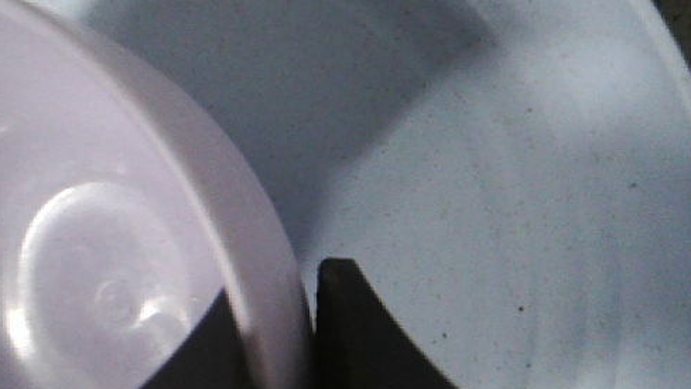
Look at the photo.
Q: How far do I shift left or right to line up with the plate (millimeters)?
A: right by 31
Q: How far do I shift left or right to line up with the bowl @ (51, 214) (millimeters)?
A: left by 57
Q: The plate: how far in front of the fingers, along the direction the hand points (millimeters)?
A: 33
